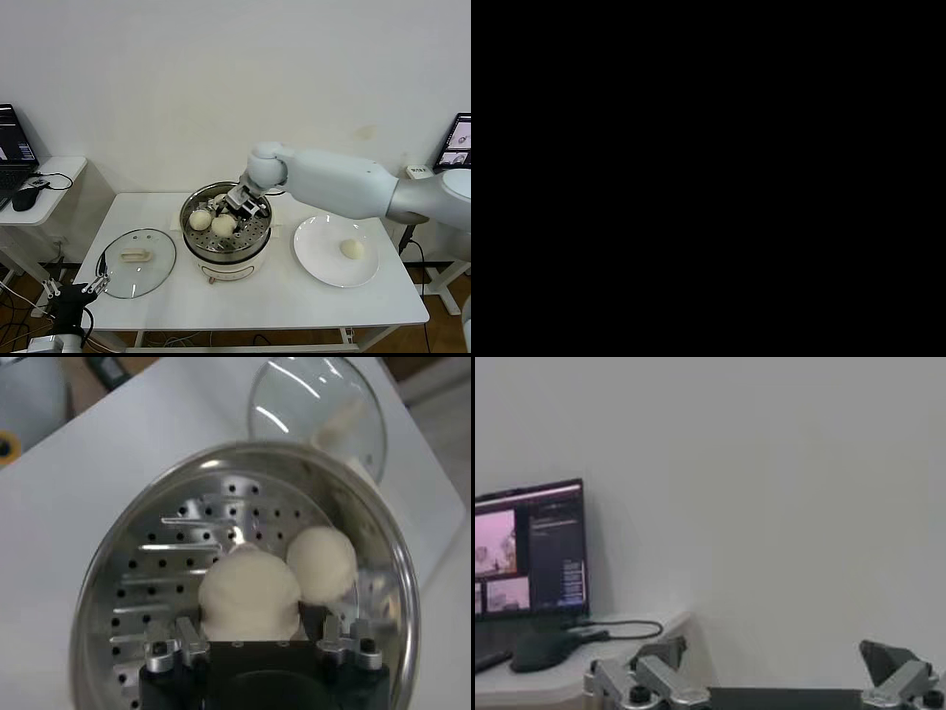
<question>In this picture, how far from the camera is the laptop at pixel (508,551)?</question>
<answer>90.9 cm</answer>
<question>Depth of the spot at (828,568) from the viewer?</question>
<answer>72.9 cm</answer>
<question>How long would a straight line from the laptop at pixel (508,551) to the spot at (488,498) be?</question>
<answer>11.9 cm</answer>
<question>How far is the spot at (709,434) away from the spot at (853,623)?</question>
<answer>40.8 cm</answer>
